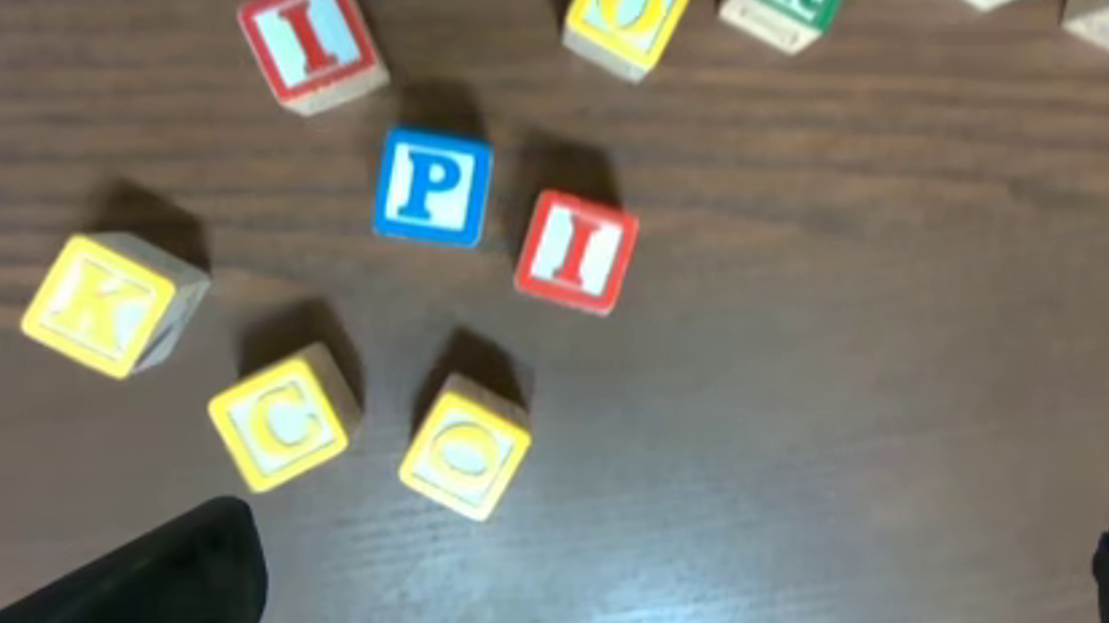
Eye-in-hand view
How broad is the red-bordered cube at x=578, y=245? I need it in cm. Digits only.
3.1
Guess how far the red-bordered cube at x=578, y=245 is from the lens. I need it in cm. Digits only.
25.9
